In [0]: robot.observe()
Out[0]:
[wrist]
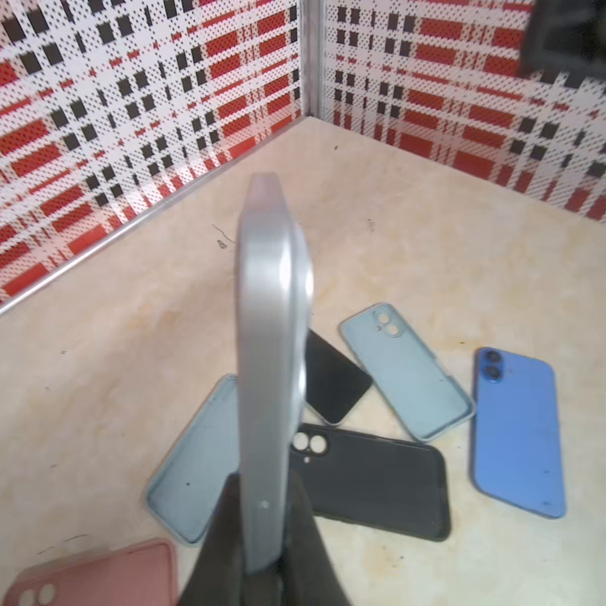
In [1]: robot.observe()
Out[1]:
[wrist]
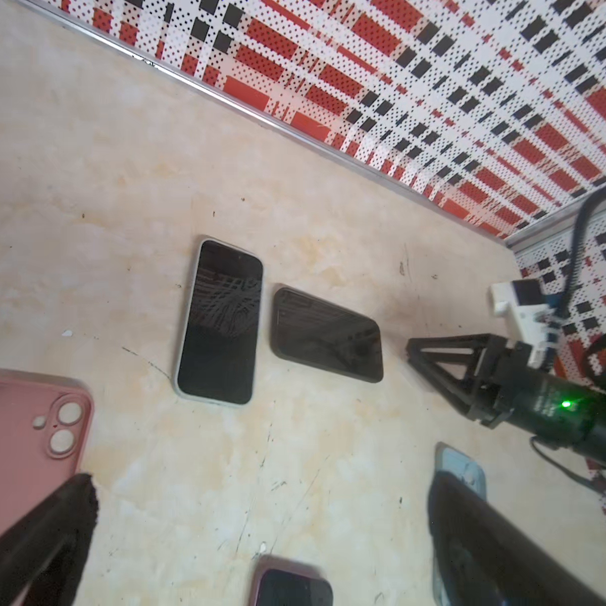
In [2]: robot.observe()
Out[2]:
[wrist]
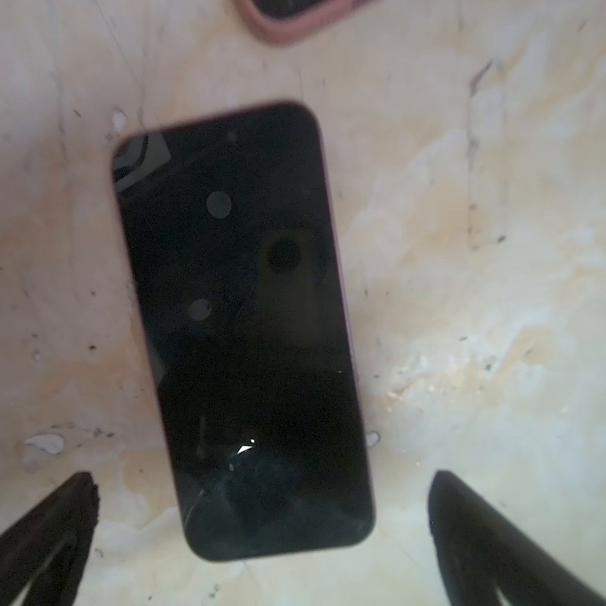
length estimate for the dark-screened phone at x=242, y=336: 16 centimeters
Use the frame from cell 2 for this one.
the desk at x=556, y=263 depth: 12 centimeters
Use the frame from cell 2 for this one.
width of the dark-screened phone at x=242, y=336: 7 centimeters
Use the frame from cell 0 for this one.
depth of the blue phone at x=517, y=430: 33 centimeters
